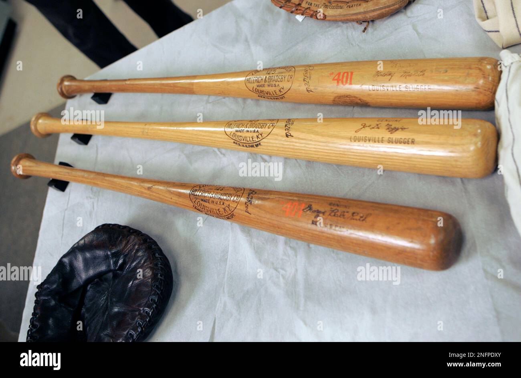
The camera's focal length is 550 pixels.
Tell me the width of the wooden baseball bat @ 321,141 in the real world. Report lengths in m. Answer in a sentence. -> For the wooden baseball bat @ 321,141, the width is 0.076 m.
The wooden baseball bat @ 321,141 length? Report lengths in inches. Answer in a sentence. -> The maximum extent of the wooden baseball bat @ 321,141 is roughly 34.3 in.
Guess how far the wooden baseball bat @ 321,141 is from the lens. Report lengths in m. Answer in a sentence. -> From the viewpoint of this photo, the wooden baseball bat @ 321,141 is 1.060 m away.
